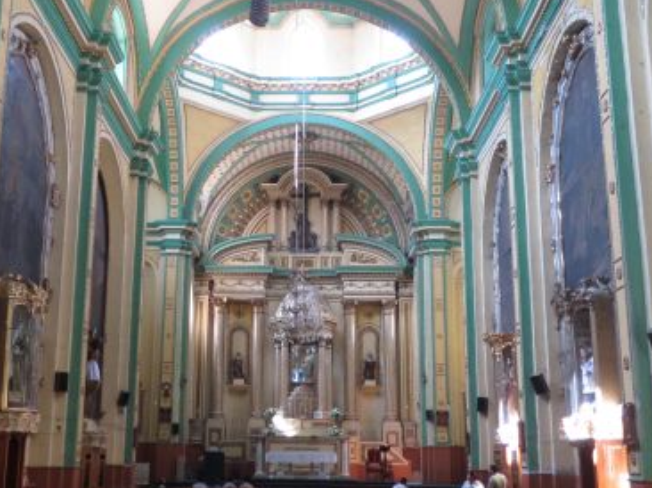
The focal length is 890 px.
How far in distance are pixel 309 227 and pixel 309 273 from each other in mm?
1872

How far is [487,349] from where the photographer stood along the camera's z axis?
17.5 metres

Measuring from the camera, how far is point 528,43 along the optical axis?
44.0 feet

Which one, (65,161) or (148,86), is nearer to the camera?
(65,161)

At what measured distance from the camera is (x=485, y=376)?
17.5 metres

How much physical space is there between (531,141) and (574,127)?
196cm

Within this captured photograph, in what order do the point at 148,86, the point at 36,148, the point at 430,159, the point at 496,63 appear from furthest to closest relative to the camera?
1. the point at 430,159
2. the point at 148,86
3. the point at 496,63
4. the point at 36,148

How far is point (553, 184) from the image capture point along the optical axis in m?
12.7

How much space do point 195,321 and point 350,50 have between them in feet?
32.4

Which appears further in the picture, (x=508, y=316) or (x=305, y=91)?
(x=305, y=91)

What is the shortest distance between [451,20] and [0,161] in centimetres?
1080

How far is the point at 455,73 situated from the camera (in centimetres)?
1858

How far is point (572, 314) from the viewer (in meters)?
10.9

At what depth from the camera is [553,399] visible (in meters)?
12.6

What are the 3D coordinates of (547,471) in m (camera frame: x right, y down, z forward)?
(3.04, 3.12, 12.56)

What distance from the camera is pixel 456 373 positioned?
72.5ft

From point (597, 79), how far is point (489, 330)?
798 centimetres

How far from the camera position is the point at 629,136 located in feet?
29.5

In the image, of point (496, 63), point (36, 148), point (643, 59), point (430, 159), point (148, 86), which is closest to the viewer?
point (643, 59)

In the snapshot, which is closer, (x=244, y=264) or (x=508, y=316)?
(x=508, y=316)

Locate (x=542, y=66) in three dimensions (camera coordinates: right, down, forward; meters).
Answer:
(3.08, -2.54, 12.90)

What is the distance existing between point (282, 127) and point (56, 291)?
576 inches

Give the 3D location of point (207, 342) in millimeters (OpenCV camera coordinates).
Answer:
(-3882, 3231, 29085)
